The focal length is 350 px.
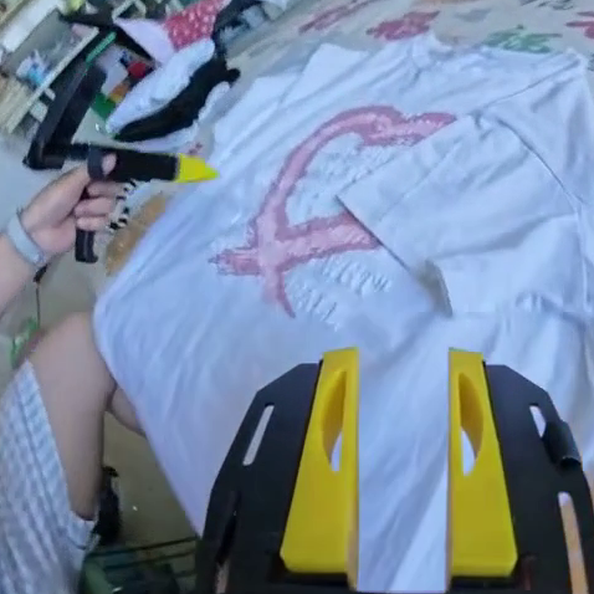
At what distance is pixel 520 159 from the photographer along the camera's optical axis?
0.27 m

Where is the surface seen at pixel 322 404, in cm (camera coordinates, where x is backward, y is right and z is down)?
(-9.2, 0.6, 2.9)

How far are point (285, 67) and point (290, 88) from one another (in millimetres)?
144

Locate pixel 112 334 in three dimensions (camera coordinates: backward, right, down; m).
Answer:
(-0.484, -0.268, 0.043)

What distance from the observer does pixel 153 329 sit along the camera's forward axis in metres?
0.43

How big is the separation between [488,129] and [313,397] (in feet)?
1.12

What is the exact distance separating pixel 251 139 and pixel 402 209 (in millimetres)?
302

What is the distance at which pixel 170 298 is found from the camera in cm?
43.1

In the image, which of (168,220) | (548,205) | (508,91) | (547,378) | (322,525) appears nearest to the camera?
(322,525)

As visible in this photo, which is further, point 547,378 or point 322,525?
point 547,378

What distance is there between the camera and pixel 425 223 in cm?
28.4

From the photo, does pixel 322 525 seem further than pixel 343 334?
No

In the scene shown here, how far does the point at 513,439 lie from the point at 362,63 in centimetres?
58.6

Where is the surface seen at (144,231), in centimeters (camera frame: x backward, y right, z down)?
(-56.3, -25.0, -10.9)

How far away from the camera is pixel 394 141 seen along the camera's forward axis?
355 millimetres

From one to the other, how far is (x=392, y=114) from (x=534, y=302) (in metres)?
0.29

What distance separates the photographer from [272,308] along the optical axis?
12.93 inches

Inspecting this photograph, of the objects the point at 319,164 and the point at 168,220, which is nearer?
the point at 319,164

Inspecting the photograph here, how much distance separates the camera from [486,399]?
80 mm

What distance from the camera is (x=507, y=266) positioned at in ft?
0.75

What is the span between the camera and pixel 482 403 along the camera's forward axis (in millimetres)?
79

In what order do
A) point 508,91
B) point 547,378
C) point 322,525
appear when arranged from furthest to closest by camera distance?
1. point 508,91
2. point 547,378
3. point 322,525

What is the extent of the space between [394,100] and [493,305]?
1.016 ft
